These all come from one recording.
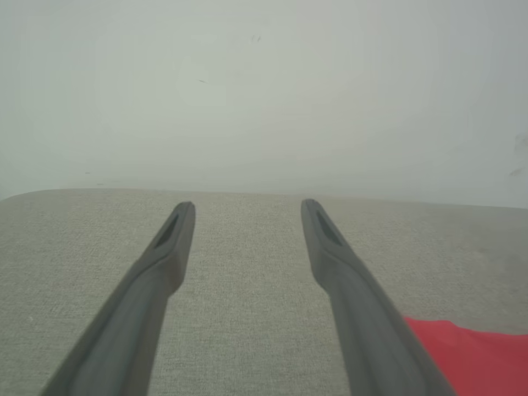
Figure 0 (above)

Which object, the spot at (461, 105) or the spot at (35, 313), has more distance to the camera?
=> spot at (461, 105)
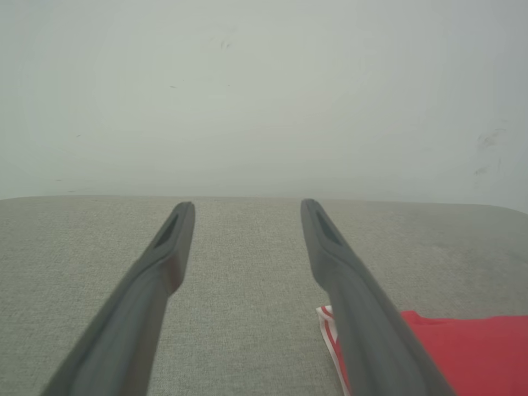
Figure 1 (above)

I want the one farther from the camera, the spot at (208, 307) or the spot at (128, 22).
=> spot at (128, 22)
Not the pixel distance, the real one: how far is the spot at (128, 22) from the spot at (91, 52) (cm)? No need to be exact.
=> 10
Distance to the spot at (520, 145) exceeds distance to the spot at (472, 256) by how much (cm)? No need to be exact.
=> 37
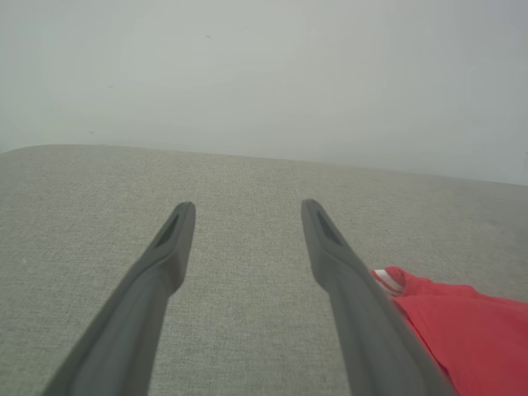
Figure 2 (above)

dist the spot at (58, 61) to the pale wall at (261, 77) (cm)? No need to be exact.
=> 43
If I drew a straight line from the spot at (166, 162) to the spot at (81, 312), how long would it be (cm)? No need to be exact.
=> 25
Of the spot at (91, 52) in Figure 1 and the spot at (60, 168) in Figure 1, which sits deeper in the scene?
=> spot at (60, 168) in Figure 1
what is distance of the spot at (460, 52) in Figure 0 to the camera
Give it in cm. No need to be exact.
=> 57
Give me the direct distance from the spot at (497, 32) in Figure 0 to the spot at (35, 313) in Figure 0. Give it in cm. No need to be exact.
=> 91
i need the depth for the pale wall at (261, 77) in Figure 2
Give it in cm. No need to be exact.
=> 57
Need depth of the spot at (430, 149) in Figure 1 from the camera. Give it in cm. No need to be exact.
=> 72
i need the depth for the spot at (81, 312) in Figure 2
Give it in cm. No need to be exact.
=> 19
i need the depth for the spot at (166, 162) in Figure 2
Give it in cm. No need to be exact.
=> 40
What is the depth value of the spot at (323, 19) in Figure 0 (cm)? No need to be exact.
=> 52
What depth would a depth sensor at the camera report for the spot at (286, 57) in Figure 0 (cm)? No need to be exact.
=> 55
